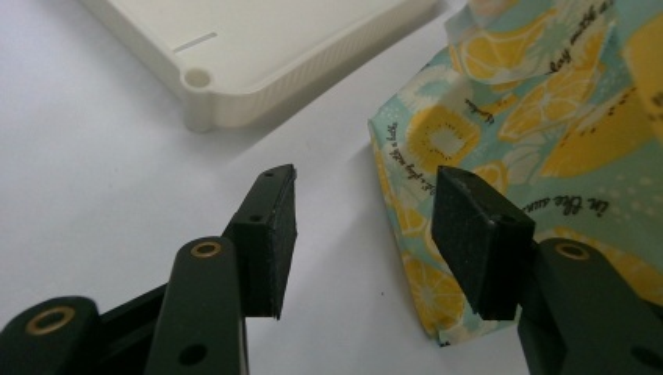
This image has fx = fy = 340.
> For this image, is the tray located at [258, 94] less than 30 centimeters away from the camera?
yes
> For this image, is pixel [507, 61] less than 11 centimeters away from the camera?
no
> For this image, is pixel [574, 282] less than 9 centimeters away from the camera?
yes
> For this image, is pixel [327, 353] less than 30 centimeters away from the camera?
yes
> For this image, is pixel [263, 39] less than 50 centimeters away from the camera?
yes
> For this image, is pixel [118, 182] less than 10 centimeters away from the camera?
no
